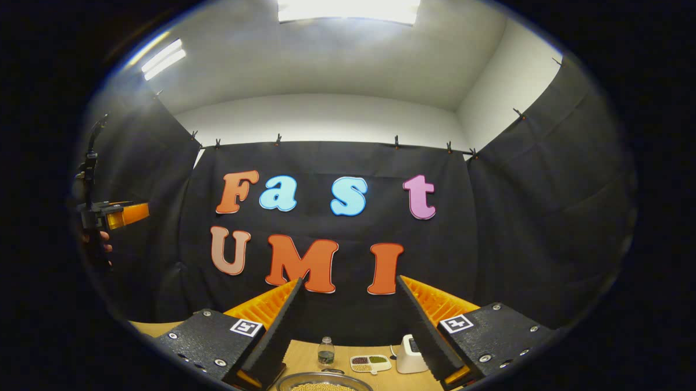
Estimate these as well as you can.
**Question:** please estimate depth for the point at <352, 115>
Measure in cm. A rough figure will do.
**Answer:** 150 centimeters

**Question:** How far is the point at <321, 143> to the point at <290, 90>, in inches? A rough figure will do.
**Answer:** 53 inches

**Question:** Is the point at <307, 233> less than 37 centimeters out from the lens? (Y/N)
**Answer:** N

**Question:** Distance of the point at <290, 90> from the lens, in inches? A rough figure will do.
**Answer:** 62 inches

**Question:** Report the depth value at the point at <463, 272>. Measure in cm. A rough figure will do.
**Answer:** 58 centimeters

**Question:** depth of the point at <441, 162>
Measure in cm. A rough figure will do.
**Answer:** 75 centimeters

